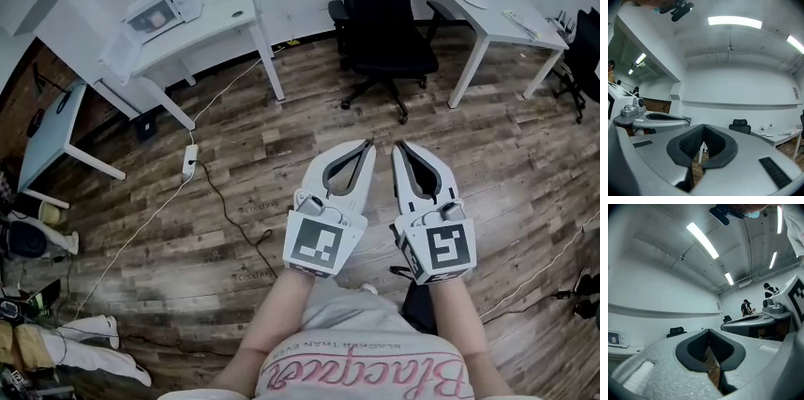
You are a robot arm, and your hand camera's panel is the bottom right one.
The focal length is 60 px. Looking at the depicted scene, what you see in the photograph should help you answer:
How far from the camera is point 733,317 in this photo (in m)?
4.135

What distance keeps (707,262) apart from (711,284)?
4.138 ft

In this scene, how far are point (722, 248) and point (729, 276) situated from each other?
1.291m

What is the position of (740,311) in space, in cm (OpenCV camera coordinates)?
(260.9, 72.5, 388.4)

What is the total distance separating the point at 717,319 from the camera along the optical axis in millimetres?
3642

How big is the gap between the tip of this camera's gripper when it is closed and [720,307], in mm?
4323

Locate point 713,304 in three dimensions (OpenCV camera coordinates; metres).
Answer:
(0.433, 0.178, 3.503)

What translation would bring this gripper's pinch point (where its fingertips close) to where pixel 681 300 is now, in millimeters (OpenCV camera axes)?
(-815, -92, 1683)

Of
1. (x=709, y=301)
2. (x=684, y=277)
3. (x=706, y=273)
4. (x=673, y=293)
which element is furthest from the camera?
(x=709, y=301)

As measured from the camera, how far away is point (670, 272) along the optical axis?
1738mm

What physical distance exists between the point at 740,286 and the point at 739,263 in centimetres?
186.2

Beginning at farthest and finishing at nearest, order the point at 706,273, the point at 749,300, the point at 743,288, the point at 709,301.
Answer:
the point at 743,288 > the point at 749,300 > the point at 709,301 > the point at 706,273

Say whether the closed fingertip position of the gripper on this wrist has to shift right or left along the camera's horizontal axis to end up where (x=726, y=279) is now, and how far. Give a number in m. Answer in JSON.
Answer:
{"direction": "right", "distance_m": 1.275}

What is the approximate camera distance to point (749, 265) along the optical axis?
2.437 metres

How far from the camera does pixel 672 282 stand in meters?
1.705

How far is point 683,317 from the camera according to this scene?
1.818 m

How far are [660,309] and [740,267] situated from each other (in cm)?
408.5

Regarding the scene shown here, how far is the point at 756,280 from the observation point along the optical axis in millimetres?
3168

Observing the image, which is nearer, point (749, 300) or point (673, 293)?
point (673, 293)

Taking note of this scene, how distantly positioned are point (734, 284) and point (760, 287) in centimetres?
207.7

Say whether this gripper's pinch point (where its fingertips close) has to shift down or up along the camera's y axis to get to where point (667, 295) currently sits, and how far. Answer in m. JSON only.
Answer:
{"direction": "up", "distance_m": 0.223}

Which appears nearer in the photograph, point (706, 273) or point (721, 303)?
point (706, 273)

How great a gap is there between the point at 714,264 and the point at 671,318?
2581 mm

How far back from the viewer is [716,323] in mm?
3310

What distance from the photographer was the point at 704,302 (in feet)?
9.288

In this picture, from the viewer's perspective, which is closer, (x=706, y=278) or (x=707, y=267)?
(x=707, y=267)
